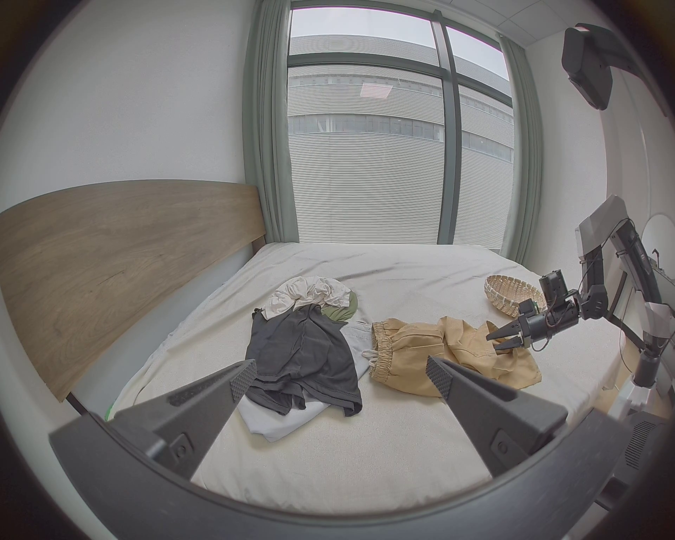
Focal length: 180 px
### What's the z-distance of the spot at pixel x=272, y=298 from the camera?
22.7 in

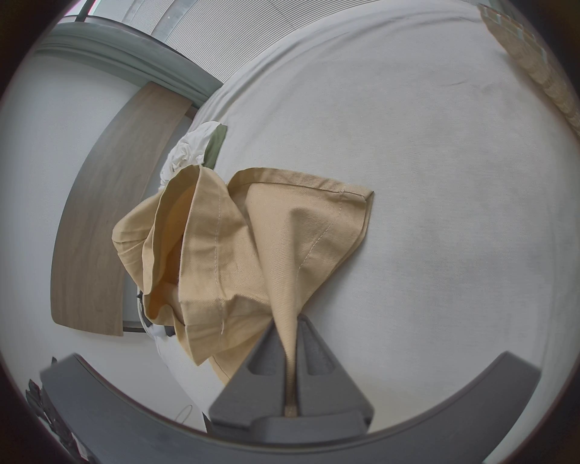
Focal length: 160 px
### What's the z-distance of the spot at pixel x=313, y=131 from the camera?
6.0 in

